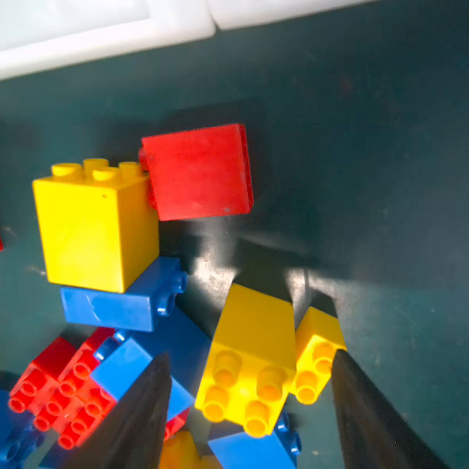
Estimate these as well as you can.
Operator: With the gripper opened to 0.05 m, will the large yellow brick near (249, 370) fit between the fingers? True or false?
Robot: true
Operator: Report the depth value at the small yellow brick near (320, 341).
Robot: 0.112 m
